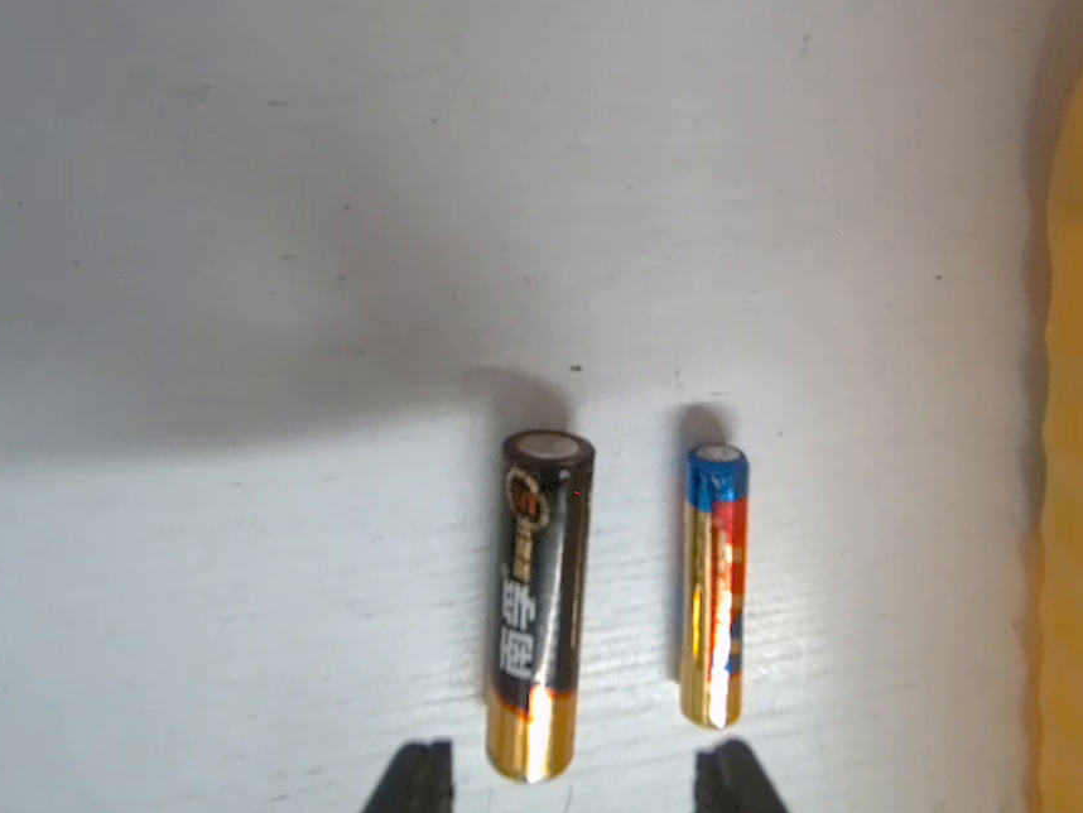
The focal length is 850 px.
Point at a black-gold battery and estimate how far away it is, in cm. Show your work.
Position in the image: (542, 617)
Opposite edges: (529, 782), (549, 429)
Size in the image = sqrt((549 - 529)^2 + (782 - 429)^2) = 354 px
Actual size ≈ 5.1 cm
Depth = focal length * actual size / size in the image = 850 * 5.1 / 354 = 12.2 cm
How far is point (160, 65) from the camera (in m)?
0.11
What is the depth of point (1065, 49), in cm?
13.3
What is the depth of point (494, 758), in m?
0.13
